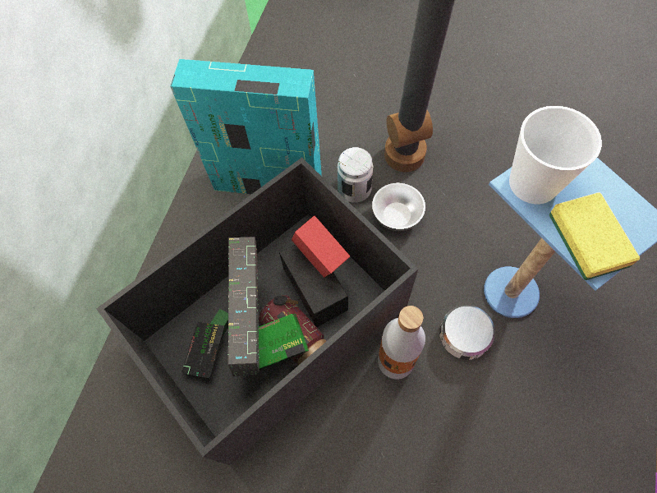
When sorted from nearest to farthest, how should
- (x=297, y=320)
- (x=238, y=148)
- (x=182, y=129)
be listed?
1. (x=297, y=320)
2. (x=238, y=148)
3. (x=182, y=129)

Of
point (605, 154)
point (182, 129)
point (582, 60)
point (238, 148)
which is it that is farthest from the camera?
point (182, 129)

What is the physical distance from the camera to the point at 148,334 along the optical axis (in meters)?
0.898

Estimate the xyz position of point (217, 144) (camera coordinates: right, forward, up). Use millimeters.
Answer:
(-185, 890, 170)

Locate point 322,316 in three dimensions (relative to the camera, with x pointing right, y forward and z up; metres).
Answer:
(-0.010, 0.874, -0.115)

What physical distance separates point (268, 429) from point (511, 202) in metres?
0.495

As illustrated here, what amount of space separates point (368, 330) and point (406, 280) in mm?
115

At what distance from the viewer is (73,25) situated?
0.995 metres

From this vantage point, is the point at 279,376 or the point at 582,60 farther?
the point at 582,60

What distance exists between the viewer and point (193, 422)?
0.739 meters

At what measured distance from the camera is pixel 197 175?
3.446ft

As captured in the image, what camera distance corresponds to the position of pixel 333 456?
82.2cm

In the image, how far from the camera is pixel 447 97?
3.654ft

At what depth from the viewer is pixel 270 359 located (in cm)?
80.1

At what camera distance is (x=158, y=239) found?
0.992m

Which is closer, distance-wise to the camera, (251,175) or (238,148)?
(238,148)

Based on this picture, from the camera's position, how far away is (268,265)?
3.147ft

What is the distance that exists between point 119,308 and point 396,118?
553 mm

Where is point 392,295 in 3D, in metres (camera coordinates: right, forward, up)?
(0.093, 0.774, -0.071)

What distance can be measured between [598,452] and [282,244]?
1.996 ft

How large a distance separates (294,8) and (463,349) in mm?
864

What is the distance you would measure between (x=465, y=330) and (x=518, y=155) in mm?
354
